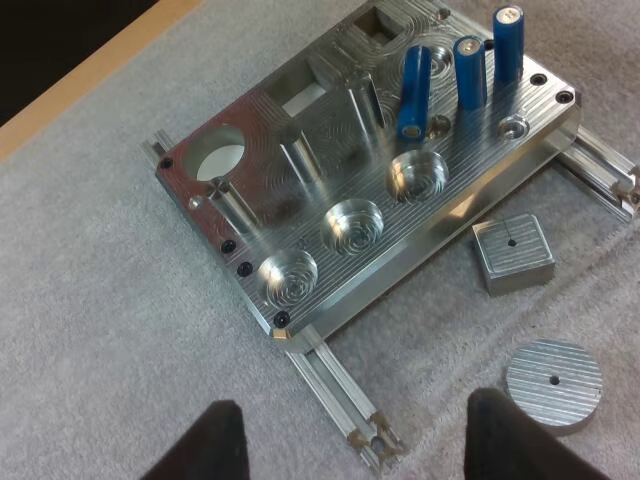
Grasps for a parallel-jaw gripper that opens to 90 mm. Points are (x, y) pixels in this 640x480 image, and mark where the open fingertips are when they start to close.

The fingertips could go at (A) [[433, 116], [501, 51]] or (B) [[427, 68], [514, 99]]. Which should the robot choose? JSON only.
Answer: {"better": "B", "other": "blocked"}

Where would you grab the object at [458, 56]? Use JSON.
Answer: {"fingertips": [[443, 89], [499, 73]]}

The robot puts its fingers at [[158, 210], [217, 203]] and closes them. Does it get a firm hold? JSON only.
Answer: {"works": false, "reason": "finger_hits_object"}

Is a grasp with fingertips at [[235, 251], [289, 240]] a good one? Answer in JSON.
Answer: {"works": false, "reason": "misses"}

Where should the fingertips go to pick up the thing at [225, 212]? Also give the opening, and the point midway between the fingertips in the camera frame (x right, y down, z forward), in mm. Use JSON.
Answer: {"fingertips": [[213, 229], [259, 192]], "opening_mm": 38, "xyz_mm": [-62, -26, 392]}

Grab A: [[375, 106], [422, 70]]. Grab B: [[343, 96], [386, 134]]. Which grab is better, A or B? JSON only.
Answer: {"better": "B", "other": "finger_hits_object"}

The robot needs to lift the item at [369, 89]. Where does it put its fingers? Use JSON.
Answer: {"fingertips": [[344, 129], [391, 93]]}

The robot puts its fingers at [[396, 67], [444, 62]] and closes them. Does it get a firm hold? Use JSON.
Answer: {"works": true}

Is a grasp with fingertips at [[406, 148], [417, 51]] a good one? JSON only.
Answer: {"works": true}

